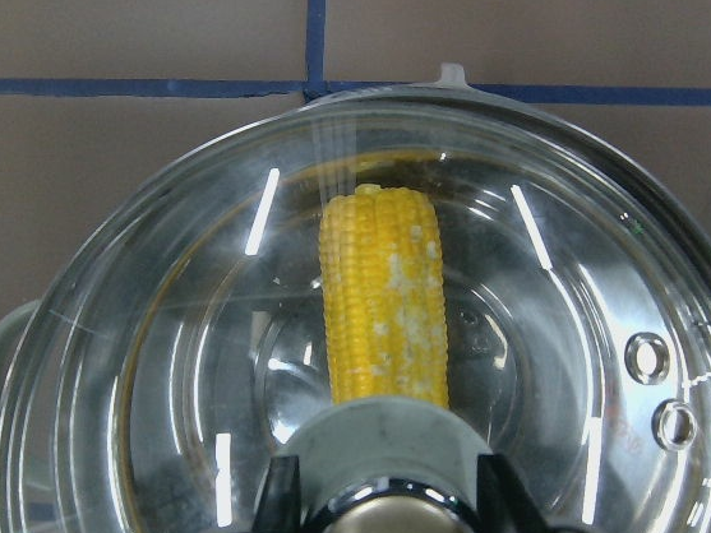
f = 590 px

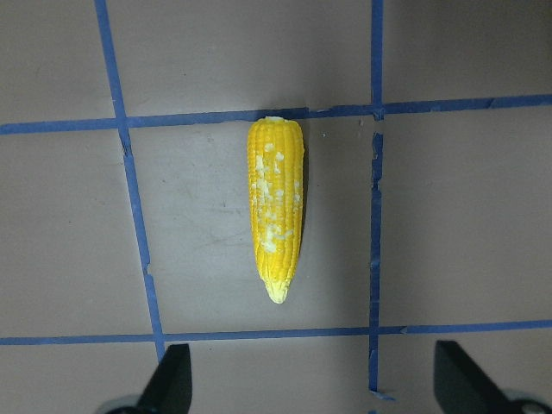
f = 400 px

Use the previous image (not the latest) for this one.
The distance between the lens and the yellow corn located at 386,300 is 23.3 centimetres.
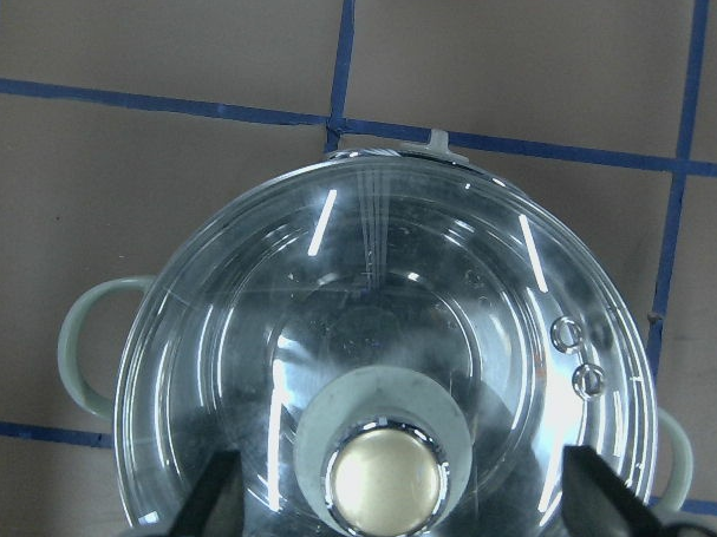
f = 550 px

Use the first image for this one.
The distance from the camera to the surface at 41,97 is 32.5 centimetres.
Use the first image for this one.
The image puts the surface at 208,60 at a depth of 32.5 centimetres.
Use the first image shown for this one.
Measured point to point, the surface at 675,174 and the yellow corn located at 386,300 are 20.1 centimetres apart.
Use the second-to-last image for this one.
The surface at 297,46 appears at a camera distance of 35.3 centimetres.
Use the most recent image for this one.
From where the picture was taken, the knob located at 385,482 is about 18.8 centimetres away.
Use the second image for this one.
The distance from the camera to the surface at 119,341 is 45.8 centimetres.
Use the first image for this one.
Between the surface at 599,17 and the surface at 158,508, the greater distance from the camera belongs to the surface at 599,17.
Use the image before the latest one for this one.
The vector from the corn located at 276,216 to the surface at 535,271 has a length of 28.3 centimetres.
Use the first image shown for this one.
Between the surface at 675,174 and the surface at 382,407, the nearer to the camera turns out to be the surface at 382,407.
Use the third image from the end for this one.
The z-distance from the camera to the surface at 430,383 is 23.8 centimetres.
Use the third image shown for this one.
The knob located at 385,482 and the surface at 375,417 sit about 2.2 centimetres from each other.
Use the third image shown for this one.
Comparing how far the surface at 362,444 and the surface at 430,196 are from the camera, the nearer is the surface at 362,444.
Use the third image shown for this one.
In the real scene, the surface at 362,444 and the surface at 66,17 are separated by 35.8 centimetres, point to point.
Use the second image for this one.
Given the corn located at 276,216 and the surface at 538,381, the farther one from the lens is the surface at 538,381.
